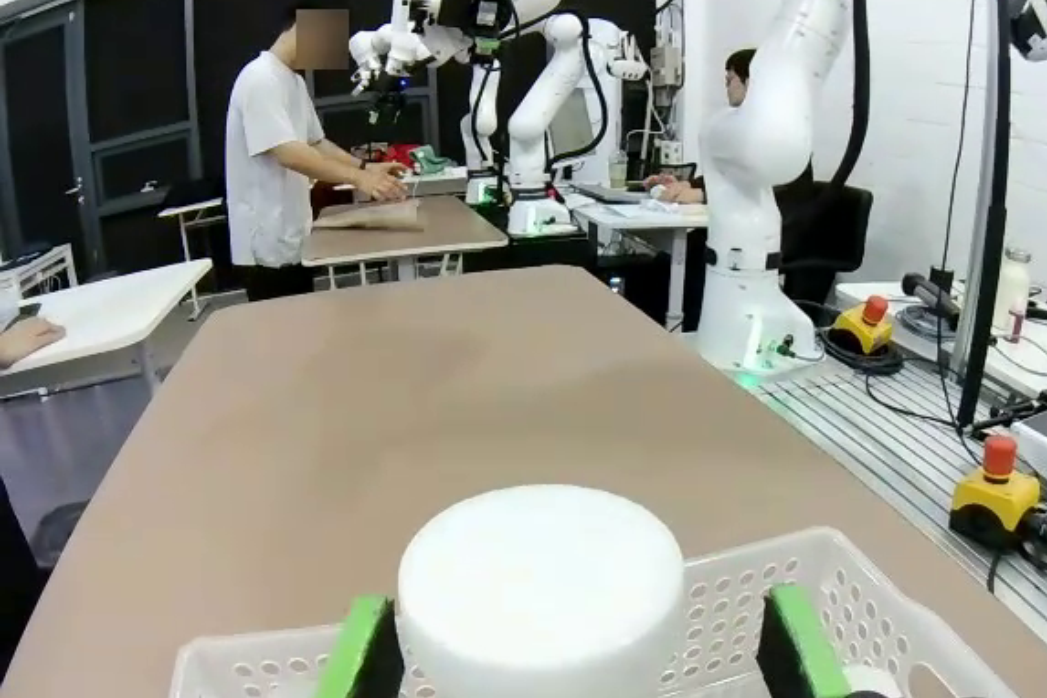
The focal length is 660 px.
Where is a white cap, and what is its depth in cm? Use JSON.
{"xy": [541, 592], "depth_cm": 11.6}
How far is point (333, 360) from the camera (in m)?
0.70
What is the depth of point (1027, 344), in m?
1.03
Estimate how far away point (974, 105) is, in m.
2.35
